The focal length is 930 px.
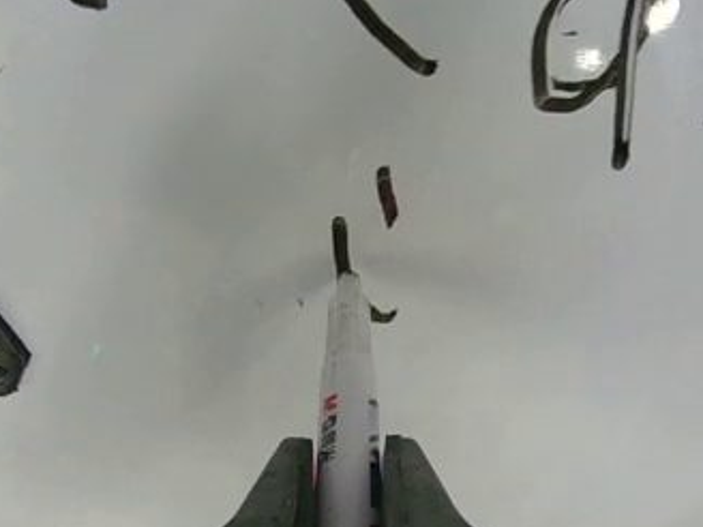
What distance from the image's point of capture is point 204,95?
174mm

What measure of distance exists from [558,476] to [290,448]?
10.8 cm

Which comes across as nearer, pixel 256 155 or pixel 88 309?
pixel 256 155

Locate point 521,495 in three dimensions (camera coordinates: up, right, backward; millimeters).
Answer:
(-58, 43, -227)

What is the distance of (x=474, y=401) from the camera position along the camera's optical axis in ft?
0.69

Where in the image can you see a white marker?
[346,403]

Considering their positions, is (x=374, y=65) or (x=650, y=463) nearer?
(x=374, y=65)

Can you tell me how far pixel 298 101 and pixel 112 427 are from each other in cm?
9.6

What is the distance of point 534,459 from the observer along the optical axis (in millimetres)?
220

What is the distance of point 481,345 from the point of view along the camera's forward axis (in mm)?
202

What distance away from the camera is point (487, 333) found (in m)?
0.20

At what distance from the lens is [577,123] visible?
0.571 feet

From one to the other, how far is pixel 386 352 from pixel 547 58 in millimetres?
72

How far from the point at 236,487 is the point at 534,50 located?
0.424 feet

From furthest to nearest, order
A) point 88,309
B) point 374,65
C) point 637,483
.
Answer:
point 637,483 → point 88,309 → point 374,65

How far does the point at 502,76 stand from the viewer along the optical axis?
170 millimetres

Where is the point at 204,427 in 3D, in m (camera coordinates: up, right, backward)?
(-0.039, -0.035, -0.220)

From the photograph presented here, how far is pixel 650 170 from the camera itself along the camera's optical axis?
17.8cm
